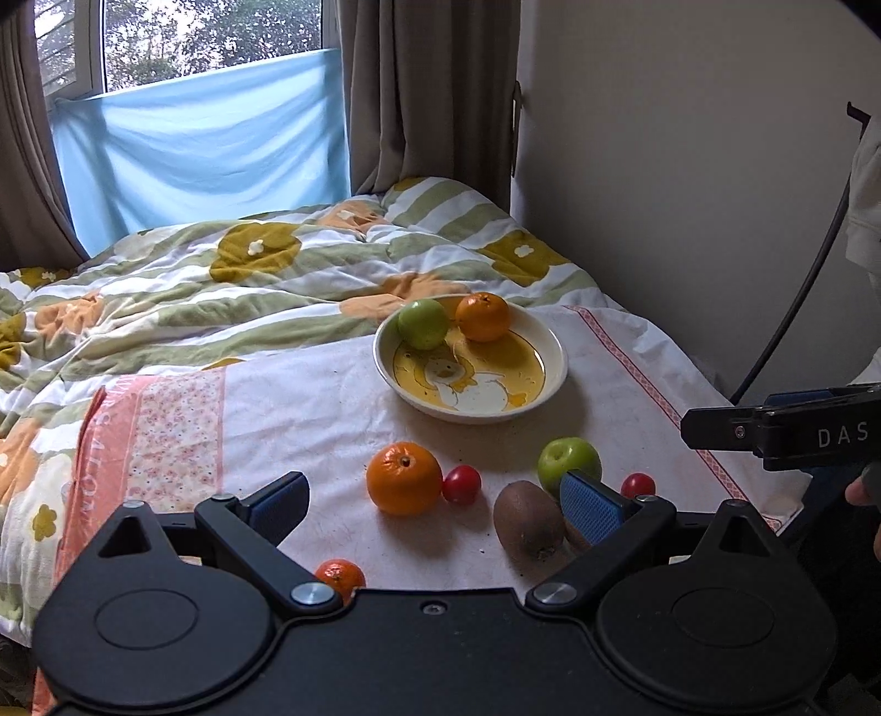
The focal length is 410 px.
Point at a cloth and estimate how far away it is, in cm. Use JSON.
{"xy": [429, 73], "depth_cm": 103.3}
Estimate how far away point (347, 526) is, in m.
0.301
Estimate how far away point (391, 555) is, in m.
0.286
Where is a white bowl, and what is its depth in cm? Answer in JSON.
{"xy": [527, 326], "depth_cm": 46.5}
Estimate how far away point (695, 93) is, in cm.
61.5
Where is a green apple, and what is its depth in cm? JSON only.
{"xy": [561, 456], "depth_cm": 30.8}
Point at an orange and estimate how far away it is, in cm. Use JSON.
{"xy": [405, 478], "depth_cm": 29.1}
